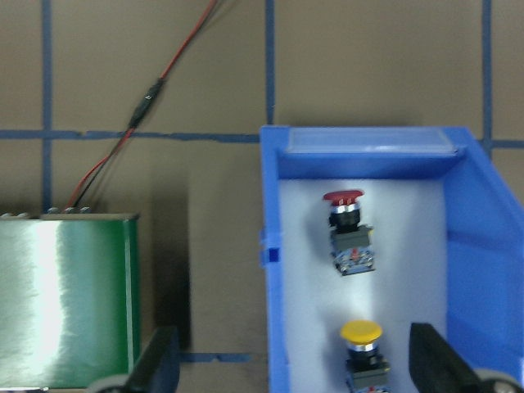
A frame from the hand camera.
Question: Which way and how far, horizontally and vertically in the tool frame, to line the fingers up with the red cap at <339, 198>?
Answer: 5.8 cm to the right / 3.4 cm up

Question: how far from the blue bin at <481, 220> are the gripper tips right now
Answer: 24.5 cm

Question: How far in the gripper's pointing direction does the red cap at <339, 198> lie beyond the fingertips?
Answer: 19.9 cm

